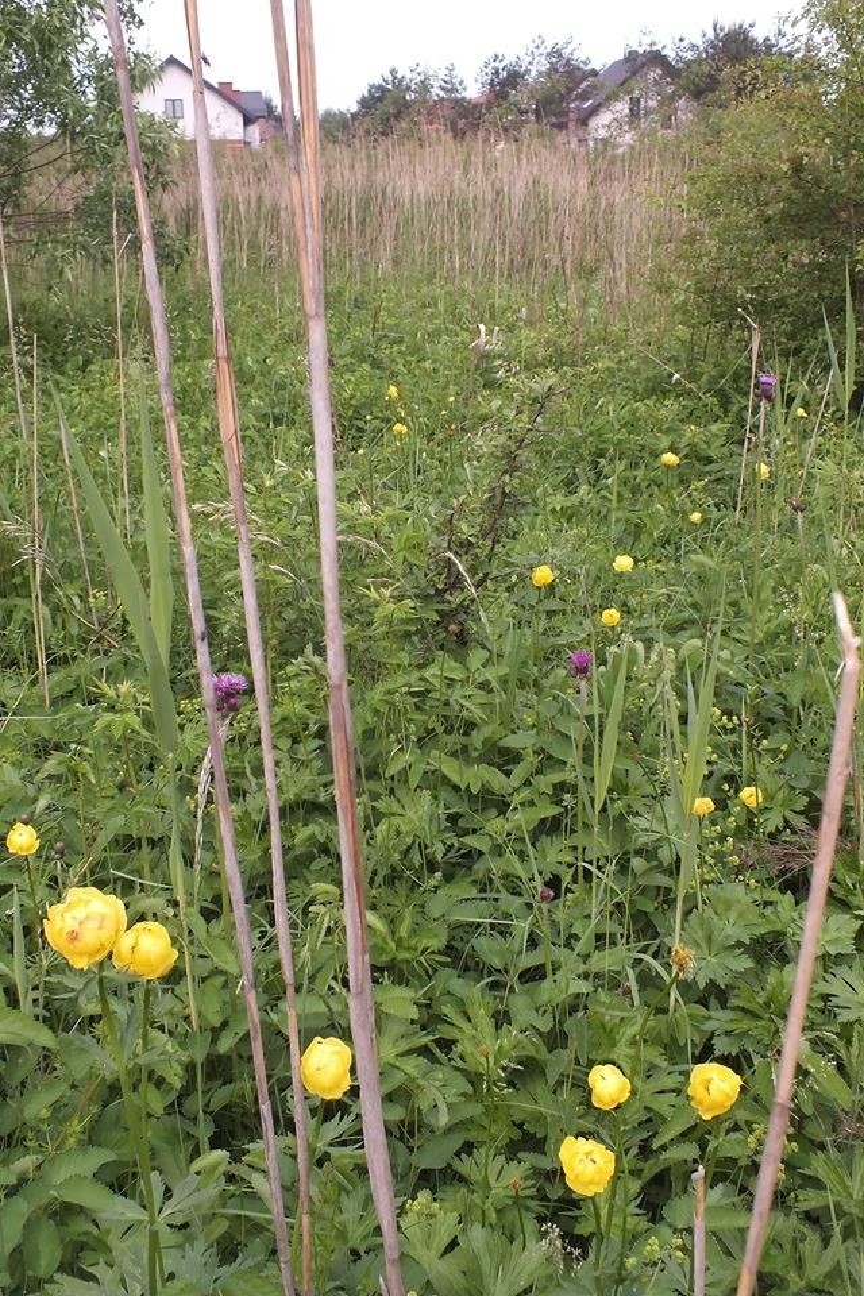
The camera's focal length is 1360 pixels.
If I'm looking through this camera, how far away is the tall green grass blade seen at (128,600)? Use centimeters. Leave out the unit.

99.5

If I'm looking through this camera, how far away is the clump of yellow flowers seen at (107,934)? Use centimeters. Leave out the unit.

94.1

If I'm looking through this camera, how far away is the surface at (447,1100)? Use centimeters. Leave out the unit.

122.2

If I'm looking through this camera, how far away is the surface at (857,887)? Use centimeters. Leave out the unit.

144.7

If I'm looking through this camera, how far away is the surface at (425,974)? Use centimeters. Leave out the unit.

139.8

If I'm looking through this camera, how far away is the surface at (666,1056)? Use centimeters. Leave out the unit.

130.7

